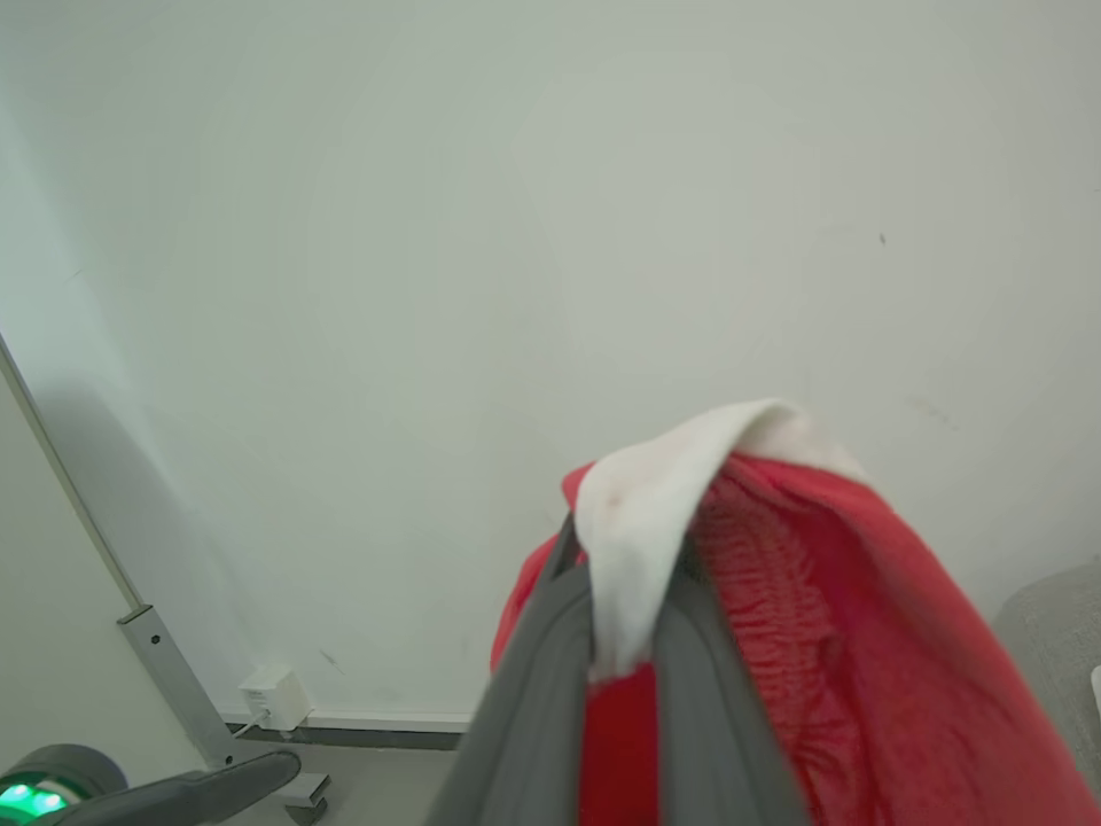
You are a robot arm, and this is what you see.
<question>Width of the wall socket near (274, 696) please.</question>
<answer>About 102 mm, judging by the image.</answer>
<question>Need depth of the wall socket near (274, 696) from the camera.</question>
<answer>Close to 906 mm.</answer>
